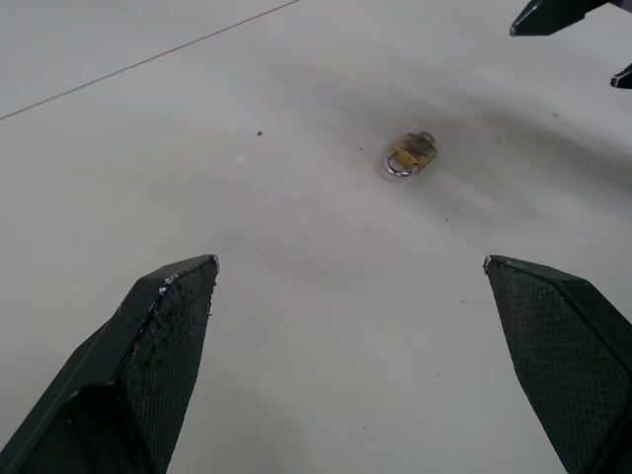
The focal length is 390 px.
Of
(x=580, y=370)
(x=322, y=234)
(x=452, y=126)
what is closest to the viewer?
(x=580, y=370)

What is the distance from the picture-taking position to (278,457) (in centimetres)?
9.1

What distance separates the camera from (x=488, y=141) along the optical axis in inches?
10.87

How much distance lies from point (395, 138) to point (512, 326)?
0.184 m

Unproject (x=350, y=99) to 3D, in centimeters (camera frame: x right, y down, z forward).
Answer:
(2.3, -9.6, 26.8)

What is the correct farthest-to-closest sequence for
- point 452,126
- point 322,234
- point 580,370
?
point 452,126, point 322,234, point 580,370

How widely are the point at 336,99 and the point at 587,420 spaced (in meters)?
0.238

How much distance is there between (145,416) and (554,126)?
355 millimetres

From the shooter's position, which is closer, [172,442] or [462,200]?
[172,442]

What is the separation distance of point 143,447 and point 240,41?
28.6 cm

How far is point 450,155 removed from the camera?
0.256 meters

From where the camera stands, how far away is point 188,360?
7.9 cm

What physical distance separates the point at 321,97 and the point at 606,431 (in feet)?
0.792

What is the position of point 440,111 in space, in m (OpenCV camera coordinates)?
(0.092, -0.094, 0.285)

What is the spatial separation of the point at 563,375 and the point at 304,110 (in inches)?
8.46

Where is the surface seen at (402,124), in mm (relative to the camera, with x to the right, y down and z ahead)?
(58, -77, 263)

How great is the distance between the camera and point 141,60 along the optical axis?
0.810 ft

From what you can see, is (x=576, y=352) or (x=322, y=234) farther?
(x=322, y=234)

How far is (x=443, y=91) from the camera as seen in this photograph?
0.304m

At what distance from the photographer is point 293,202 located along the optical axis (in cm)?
20.1

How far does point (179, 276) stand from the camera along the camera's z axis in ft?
0.255

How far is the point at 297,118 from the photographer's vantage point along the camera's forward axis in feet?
0.795

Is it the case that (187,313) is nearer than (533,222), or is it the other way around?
(187,313)
